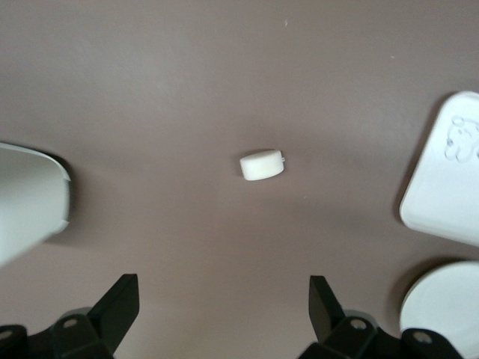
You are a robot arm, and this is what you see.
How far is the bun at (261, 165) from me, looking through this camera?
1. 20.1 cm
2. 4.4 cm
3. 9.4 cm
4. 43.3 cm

4.

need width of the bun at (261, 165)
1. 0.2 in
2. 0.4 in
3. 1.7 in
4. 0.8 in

3.

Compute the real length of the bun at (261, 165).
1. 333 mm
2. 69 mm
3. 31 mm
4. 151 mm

2.

